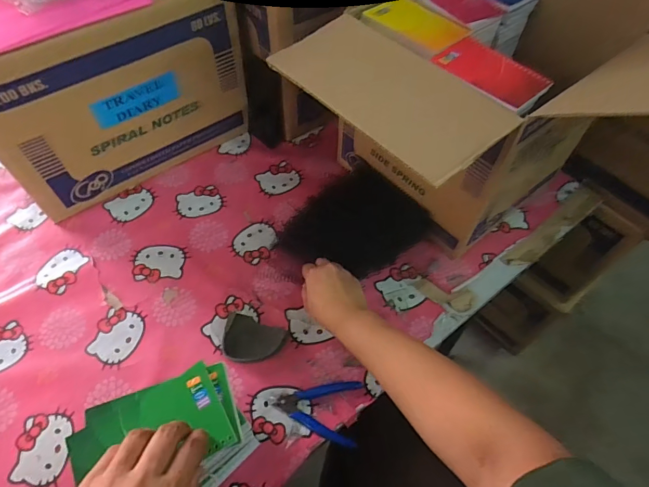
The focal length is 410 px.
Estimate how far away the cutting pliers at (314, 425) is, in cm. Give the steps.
Edge pixels: (273, 403), (355, 445)
Real size across the view ≈ 12.5 cm
Apparent size = √((355 − 273)² + (445 − 403)²) = 92 px
Depth = focal length × real size / apparent size = 410 × 12.5 / 92 = 55.7 cm
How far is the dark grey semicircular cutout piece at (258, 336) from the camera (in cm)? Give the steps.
Edge pixels: (222, 337), (288, 337)
Real size across the view ≈ 9.5 cm
Apparent size = 288 − 222 = 66 px
Depth = focal length × real size / apparent size = 410 × 9.5 / 66 = 59.0 cm
